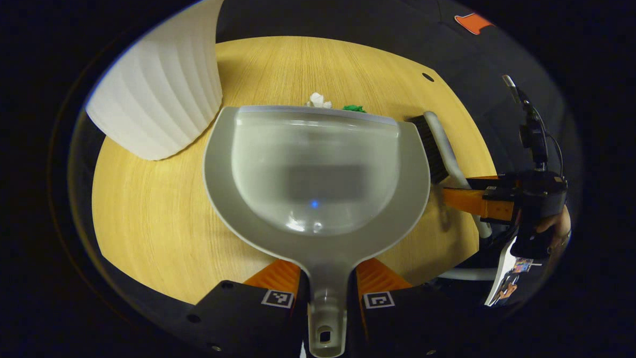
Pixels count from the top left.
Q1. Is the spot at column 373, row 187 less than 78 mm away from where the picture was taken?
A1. No

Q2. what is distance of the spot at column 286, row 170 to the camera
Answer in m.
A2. 0.161 m

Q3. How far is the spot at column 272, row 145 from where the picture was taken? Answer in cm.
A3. 16.1 cm

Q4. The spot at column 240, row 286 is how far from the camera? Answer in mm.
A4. 66 mm

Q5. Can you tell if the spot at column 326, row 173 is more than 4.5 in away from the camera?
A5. Yes

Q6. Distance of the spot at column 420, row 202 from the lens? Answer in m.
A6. 0.129 m

